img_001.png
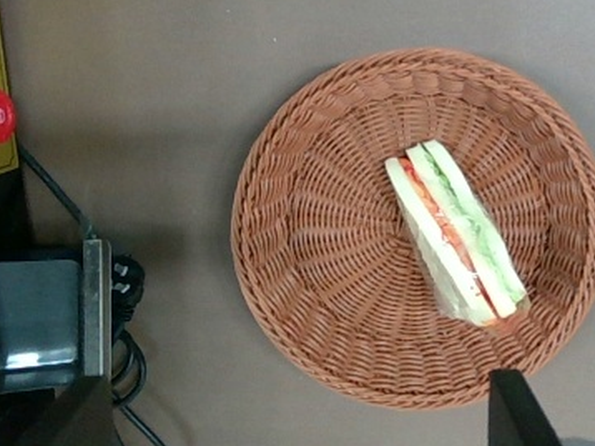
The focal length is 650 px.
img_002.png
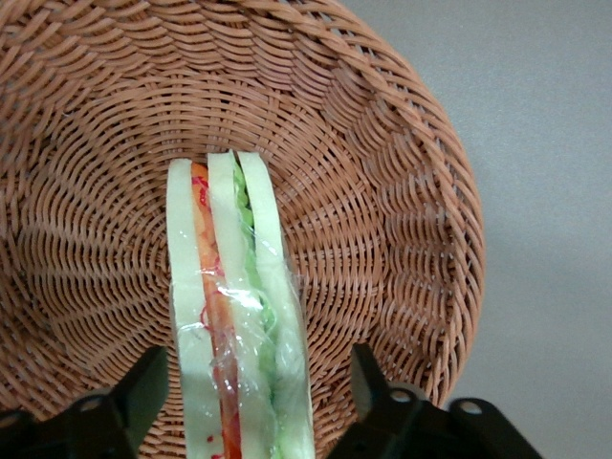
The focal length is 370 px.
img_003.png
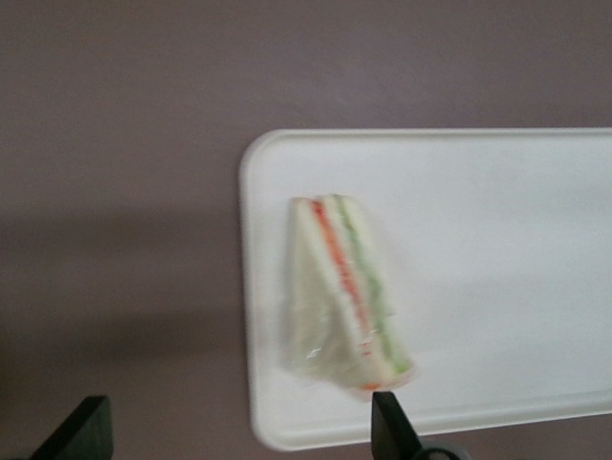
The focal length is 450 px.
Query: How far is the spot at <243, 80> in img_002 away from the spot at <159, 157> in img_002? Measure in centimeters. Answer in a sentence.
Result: It's about 6.2 centimetres.
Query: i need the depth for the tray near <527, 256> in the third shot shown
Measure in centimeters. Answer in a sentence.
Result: It's 38.8 centimetres away.
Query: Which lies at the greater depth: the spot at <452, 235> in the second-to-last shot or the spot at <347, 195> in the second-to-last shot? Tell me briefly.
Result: Farther: the spot at <347, 195> in the second-to-last shot
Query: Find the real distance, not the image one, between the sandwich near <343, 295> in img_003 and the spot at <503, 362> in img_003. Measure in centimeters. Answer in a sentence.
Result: It comes to 19.8 centimetres.
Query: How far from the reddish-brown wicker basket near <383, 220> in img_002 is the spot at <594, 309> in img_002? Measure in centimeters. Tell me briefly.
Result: About 16.2 centimetres.
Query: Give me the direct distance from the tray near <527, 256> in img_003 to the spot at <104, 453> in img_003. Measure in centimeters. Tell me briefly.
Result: roughly 36.2 centimetres
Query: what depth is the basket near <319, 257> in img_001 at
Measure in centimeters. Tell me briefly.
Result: Maybe 55.7 centimetres.
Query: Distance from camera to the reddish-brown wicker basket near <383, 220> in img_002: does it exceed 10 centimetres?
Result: yes
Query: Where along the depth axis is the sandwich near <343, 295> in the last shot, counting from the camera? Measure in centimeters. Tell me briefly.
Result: Around 30.4 centimetres.
